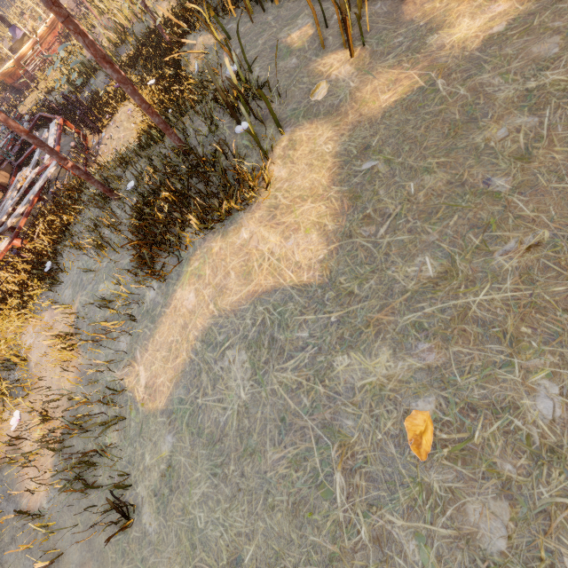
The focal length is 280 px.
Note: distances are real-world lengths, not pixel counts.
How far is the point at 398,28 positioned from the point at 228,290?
5.15m

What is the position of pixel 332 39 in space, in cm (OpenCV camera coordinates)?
(91, -462, 536)

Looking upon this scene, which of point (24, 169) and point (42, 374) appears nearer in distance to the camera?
point (42, 374)

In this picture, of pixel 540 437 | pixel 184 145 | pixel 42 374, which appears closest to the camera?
pixel 540 437

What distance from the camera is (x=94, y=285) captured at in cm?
575

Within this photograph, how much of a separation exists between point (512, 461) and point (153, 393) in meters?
4.09

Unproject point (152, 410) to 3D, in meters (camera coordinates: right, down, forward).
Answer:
(-1.86, 1.78, 4.01)

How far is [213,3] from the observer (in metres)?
8.07

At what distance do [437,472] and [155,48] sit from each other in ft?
54.8

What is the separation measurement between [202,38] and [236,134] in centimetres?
498

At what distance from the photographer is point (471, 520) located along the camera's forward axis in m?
2.08

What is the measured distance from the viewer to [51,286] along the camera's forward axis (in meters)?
6.37

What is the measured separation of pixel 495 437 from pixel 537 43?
15.0 ft

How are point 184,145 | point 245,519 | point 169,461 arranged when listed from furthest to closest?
point 184,145 > point 169,461 > point 245,519

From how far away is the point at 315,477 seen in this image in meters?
2.68

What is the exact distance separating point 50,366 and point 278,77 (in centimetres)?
725

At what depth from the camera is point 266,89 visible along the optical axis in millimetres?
5535

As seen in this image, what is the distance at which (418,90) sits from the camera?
400 cm

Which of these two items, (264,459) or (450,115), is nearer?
(264,459)

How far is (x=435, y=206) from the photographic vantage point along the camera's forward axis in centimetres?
319

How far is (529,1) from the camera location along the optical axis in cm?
378

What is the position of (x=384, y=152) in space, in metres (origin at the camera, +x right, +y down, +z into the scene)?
(1.35, -1.77, 3.81)

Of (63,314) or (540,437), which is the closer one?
(540,437)
